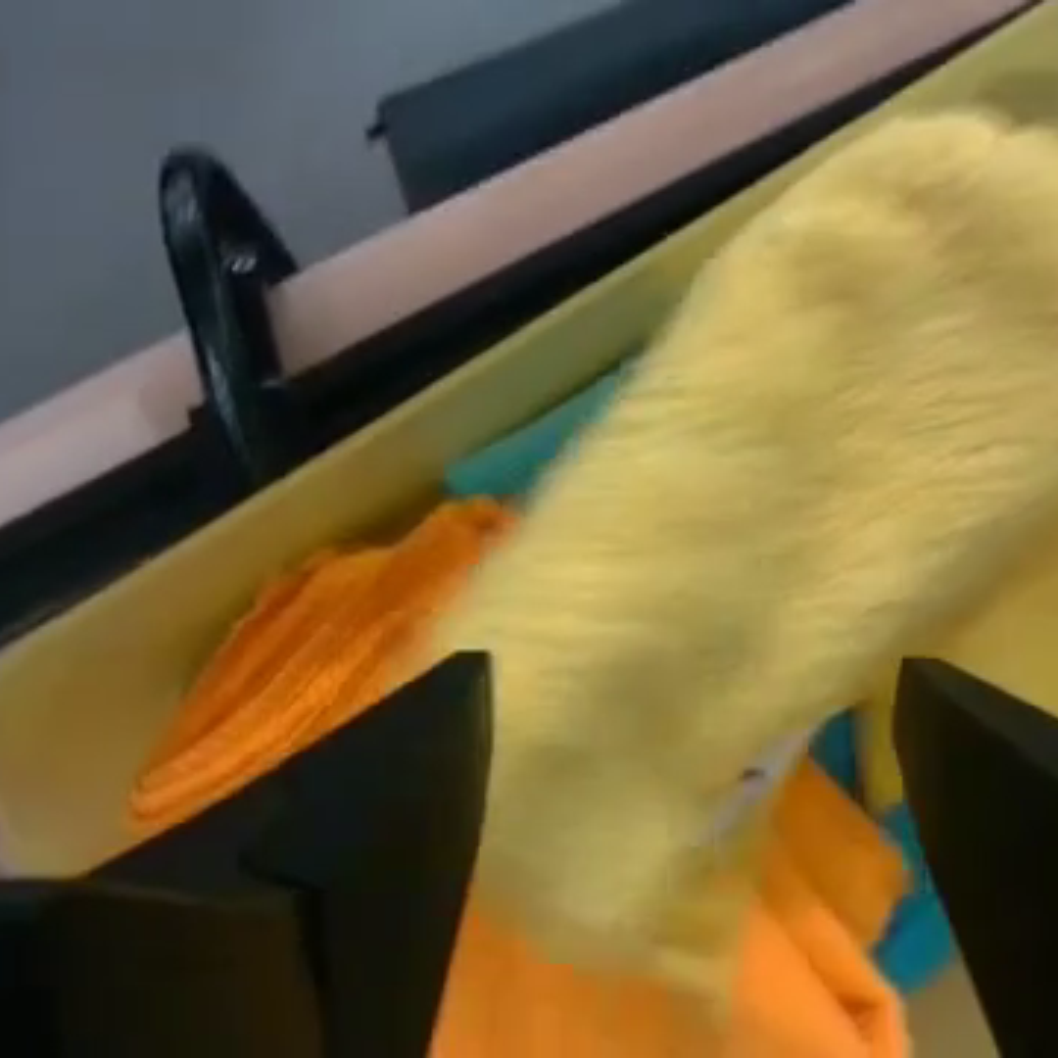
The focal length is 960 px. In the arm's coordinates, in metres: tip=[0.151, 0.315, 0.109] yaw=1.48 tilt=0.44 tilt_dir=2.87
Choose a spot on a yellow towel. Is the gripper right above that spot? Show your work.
Yellow towel: at (859, 442)
Going straight down, the gripper lands at: (664, 679)
Offset right in the image ≈ 0.034 m
Offset up in the image ≈ 0.040 m
Image right, in the arm's axes = (cos(yaw), sin(yaw)) = (cos(1.48), sin(1.48)) = (0.091, 0.996)
Image up, in the arm's axes = (-sin(yaw), cos(yaw)) = (-0.996, 0.091)
Move = offset right * image right + offset up * image up = 0.034 * (0.091, 0.996) + 0.040 * (-0.996, 0.091) = (-0.037, 0.038) m
Goal = tip + move = (0.151, 0.315) + (-0.037, 0.038) = (0.114, 0.353) m
Distance to move = sqrt((-0.037)^2 + 0.038^2) = 0.053 m
Lined up (within 0.02 m)? 0.053 >= 0.02, so no
